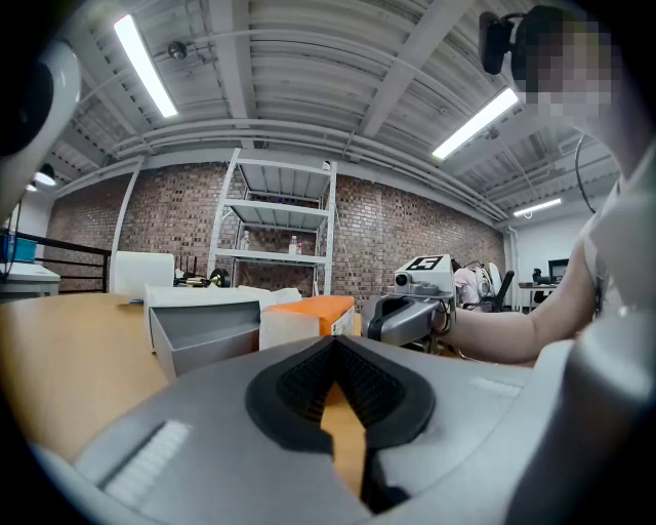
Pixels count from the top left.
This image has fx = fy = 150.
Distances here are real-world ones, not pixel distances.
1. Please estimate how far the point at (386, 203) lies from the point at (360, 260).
1.03 m
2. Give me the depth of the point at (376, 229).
2.12 m
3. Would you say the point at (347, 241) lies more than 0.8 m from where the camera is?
yep
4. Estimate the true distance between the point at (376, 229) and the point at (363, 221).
0.22 m
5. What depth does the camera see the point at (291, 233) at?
1.79 m
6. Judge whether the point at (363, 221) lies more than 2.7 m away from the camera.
nope
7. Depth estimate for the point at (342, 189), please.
2.08 m
